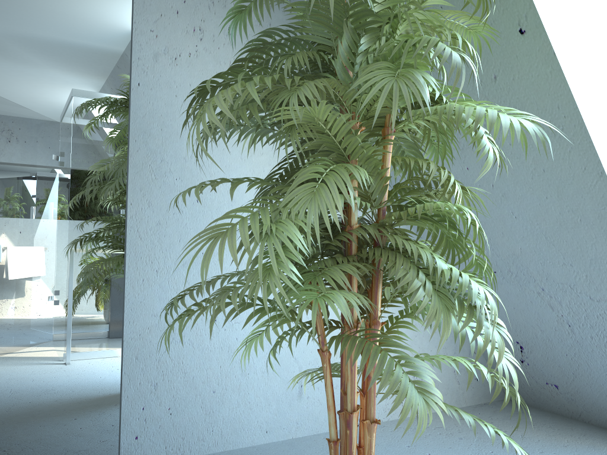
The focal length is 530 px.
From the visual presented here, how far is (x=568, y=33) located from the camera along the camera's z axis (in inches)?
68.4

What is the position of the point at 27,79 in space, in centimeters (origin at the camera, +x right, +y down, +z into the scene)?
(-103, -55, 196)

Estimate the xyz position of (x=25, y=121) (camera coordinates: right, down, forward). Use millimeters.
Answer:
(-1033, -395, 1950)

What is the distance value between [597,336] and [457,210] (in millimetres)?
1494

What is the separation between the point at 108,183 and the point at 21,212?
1.07 feet

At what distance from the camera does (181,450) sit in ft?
7.16

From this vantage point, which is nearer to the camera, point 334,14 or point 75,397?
point 334,14

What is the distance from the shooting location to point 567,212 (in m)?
2.03

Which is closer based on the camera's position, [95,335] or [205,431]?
[95,335]

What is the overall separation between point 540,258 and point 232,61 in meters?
1.61

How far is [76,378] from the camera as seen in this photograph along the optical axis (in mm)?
2009

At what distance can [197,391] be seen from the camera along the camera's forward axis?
222cm

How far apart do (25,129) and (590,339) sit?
2505 mm

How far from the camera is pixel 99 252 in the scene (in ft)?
6.78

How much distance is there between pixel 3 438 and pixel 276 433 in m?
1.10

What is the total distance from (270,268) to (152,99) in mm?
1418

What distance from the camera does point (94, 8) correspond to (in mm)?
2083

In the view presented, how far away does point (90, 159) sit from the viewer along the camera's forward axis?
6.76 ft

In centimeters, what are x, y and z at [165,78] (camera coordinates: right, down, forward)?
(-58, -62, 220)

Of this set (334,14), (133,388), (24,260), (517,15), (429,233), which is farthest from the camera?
(133,388)

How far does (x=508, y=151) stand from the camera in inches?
81.5

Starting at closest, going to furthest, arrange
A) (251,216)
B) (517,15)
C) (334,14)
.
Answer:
1. (251,216)
2. (334,14)
3. (517,15)

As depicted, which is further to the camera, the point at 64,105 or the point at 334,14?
the point at 64,105
